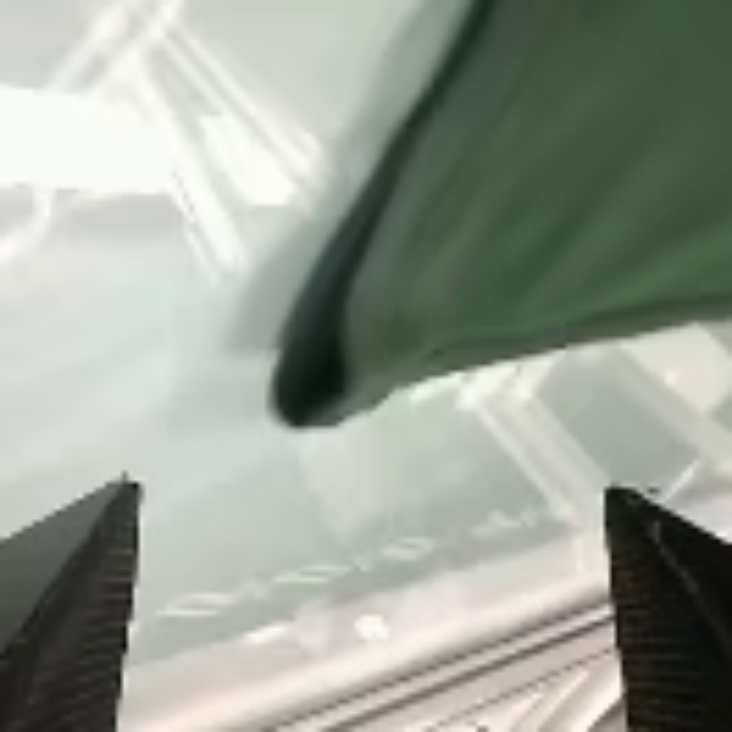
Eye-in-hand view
i need the depth for the spot at (58, 402)
In cm, please.
About 21.0 cm.
How long would a straight line from the spot at (413, 596) to the spot at (474, 41) be, in cm?
Looks like 20.1 cm.
camera to the spot at (119, 146) distance pls
In cm, please.
Depth: 17.7 cm.
Let me know how far beyond the spot at (474, 41) the spot at (618, 108) sits along the viewing direction. In cm, please.
It's 3.8 cm farther away.
distance camera the spot at (646, 135)
In cm, please.
The depth is 25.7 cm.
Based on this photo, what's the distance between the spot at (590, 451) and the spot at (58, 402), in cm?
19.9 cm or so.
What is the depth value of the spot at (590, 451), in cm?
Estimated at 37.4 cm.
